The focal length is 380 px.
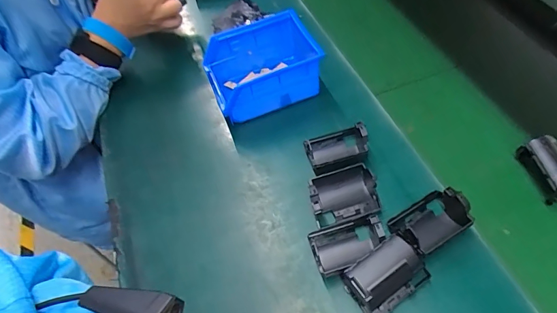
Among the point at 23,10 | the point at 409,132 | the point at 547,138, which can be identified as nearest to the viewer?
the point at 547,138

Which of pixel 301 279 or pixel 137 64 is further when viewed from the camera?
pixel 137 64

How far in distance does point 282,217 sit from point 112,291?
186mm

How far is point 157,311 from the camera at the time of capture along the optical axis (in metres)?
0.263

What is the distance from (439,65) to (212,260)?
41.3cm

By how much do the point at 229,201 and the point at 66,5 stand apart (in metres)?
0.447

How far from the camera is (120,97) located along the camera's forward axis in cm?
59.7

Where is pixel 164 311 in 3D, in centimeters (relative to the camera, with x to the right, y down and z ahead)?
(-7.9, 10.8, 26.5)

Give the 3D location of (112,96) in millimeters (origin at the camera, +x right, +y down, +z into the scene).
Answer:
(-250, -89, 596)

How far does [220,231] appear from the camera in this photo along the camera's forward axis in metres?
0.425

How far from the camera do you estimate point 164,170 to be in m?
0.487

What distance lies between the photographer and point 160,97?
0.588 m

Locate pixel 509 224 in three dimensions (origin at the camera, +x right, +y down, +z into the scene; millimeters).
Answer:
(246, 72, 390)

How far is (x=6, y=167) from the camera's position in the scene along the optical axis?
20.27 inches

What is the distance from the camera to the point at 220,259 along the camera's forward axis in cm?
40.2

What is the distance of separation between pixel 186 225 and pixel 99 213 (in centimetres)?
31.7

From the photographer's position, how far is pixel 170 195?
0.463 metres

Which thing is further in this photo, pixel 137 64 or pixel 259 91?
pixel 137 64

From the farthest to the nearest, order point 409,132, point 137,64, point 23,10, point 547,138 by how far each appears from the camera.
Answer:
1. point 137,64
2. point 23,10
3. point 409,132
4. point 547,138

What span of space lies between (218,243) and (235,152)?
0.123 m

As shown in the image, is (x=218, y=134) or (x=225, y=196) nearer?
(x=225, y=196)

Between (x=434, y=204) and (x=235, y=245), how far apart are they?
217 millimetres

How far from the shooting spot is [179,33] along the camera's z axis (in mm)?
676
